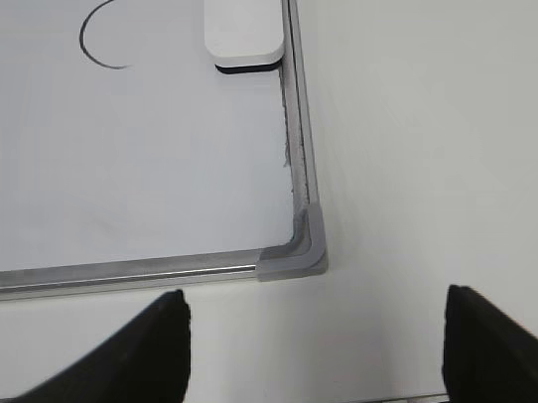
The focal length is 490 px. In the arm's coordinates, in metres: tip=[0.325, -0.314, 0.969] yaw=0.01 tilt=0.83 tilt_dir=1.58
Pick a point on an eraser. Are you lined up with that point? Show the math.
Eraser: pixel (244, 30)
Spot straight below the gripper: (308, 384)
Offset right in the image ~ -0.048 m
Offset up in the image ~ 0.261 m
Image right, in the arm's axes = (cos(yaw), sin(yaw)) = (cos(0.01), sin(0.01)) = (1.000, 0.010)
Image up, in the arm's axes = (-sin(yaw), cos(yaw)) = (-0.010, 1.000)
Move = offset right * image right + offset up * image up = -0.048 * (1.000, 0.010) + 0.261 * (-0.010, 1.000) = (-0.051, 0.261) m
Target = tip + move = (0.325, -0.314) + (-0.051, 0.261) = (0.274, -0.053) m
Length of the move = sqrt((-0.051)**2 + 0.261**2) = 0.266 m
Lined up (within 0.02 m)? 0.266 >= 0.02, so no
